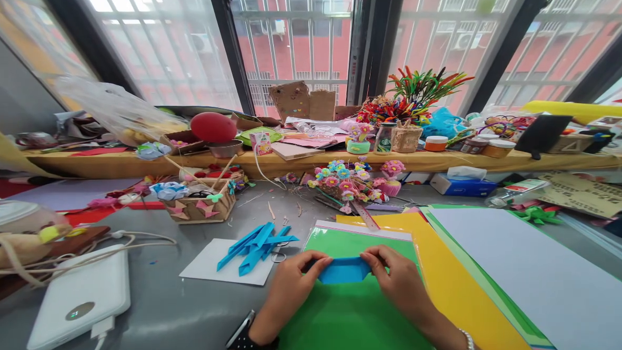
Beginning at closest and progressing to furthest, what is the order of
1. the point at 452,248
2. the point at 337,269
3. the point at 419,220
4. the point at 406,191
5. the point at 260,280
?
the point at 337,269, the point at 260,280, the point at 452,248, the point at 419,220, the point at 406,191

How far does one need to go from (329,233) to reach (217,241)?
22.9cm

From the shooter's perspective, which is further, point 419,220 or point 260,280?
point 419,220

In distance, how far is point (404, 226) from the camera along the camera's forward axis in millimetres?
367

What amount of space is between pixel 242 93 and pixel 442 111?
3.304ft

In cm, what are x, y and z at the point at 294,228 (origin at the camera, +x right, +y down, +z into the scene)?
(-3.5, 16.1, 38.8)

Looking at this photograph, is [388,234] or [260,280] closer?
[260,280]

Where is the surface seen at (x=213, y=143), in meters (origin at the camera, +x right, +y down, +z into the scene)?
(-0.301, -0.130, 0.549)

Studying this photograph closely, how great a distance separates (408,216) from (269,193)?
1.297 feet

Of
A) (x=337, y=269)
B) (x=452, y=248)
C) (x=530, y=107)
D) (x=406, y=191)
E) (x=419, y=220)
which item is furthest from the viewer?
(x=530, y=107)

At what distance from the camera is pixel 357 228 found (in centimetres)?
36.9

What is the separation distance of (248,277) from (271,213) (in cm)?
18.2

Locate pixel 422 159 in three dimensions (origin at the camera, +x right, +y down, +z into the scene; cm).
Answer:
(34.7, -6.2, 48.3)

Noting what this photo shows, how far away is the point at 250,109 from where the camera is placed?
1028mm

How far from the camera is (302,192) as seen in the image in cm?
53.5

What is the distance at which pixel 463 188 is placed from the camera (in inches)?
18.80

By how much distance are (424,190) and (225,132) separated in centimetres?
69.6

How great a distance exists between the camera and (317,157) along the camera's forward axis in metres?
0.501

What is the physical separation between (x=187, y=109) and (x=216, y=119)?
0.511 metres

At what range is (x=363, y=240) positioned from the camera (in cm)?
32.9

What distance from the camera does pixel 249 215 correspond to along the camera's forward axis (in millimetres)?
438

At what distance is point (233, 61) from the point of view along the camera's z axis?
0.873m

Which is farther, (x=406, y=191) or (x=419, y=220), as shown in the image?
(x=406, y=191)
